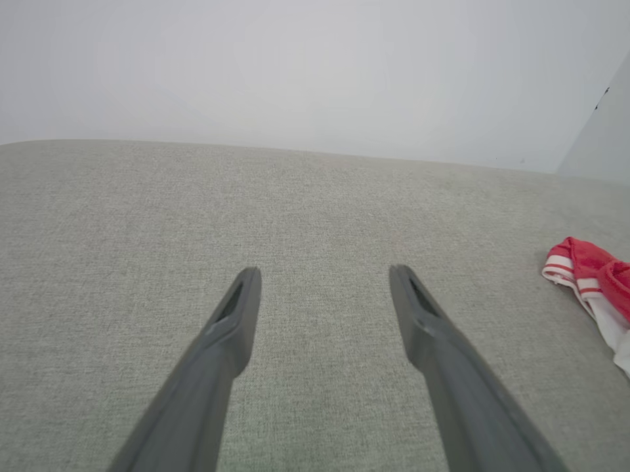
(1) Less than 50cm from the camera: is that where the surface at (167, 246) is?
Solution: yes
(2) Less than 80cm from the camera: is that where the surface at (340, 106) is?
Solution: yes
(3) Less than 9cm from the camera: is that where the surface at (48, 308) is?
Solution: no
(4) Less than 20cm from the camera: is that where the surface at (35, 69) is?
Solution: no
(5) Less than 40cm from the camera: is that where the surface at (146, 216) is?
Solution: yes
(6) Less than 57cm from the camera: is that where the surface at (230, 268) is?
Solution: yes
